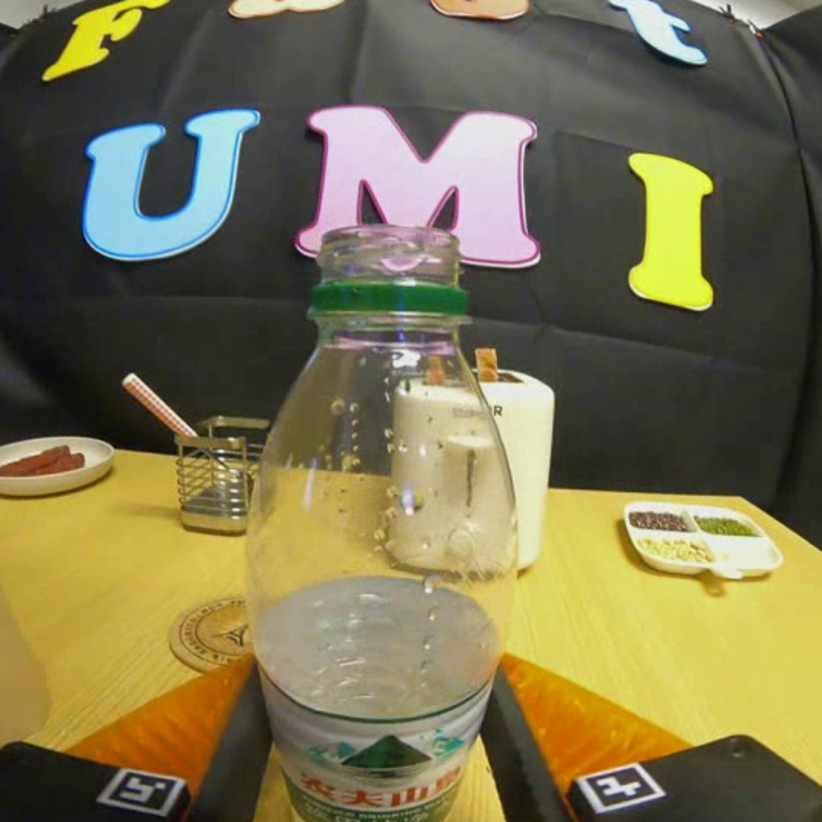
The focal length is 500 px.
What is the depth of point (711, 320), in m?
0.599
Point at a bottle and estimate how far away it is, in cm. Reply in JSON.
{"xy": [384, 504], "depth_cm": 9.0}
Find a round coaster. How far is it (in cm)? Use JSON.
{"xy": [213, 630], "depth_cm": 25.2}
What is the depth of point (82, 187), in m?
0.645
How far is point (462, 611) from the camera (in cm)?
9.6
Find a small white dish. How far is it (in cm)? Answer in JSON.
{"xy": [745, 558], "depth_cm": 34.4}
